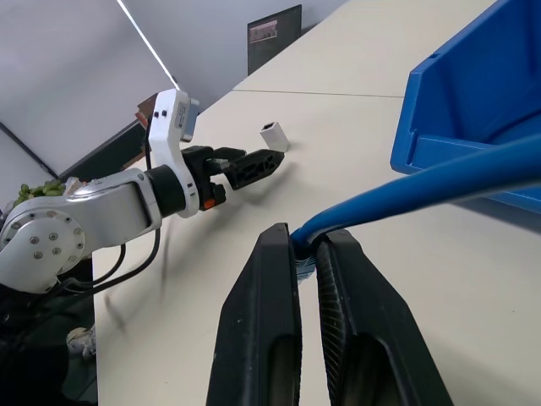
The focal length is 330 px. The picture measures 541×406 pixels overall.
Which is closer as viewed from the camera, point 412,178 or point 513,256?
point 412,178

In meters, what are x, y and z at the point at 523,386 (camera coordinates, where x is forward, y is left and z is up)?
(0.136, -0.106, -0.076)

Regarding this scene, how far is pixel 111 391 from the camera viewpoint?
253 millimetres

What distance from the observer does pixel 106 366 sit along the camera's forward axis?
0.275m

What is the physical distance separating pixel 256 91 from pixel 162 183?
0.353 m

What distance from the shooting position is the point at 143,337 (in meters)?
0.278

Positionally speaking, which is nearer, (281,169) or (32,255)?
(32,255)

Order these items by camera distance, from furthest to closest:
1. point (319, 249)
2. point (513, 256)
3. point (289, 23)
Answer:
point (289, 23), point (513, 256), point (319, 249)

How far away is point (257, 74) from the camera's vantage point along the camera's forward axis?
2.209 feet

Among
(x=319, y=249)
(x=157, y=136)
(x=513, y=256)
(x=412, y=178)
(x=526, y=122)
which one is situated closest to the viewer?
(x=412, y=178)

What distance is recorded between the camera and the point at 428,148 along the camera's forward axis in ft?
0.659

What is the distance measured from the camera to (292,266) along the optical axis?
0.074 metres

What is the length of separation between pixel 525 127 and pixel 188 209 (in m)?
0.277

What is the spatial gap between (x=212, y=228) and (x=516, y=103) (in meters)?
0.279

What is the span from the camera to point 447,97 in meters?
0.212

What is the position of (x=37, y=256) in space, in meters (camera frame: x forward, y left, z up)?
(0.254, 0.176, -0.041)

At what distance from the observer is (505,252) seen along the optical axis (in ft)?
0.589

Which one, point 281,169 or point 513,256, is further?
point 281,169

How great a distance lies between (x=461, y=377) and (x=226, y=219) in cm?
24.2

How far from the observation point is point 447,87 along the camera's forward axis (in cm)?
21.0

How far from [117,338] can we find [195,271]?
3.51 inches

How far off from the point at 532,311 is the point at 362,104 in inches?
10.62

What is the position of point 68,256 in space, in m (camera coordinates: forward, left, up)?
(0.268, 0.161, -0.043)
